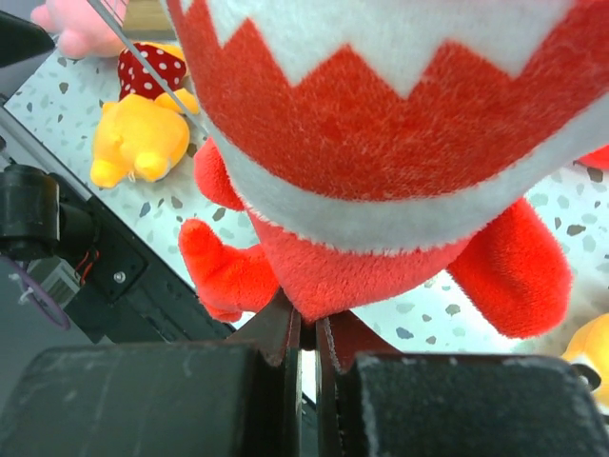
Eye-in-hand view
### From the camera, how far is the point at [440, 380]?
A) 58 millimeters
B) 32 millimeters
B

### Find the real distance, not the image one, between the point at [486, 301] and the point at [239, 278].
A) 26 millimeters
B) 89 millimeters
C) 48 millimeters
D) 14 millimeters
B

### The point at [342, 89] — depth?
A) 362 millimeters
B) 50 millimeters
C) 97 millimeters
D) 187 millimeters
B

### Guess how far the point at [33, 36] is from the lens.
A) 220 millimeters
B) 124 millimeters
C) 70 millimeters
A

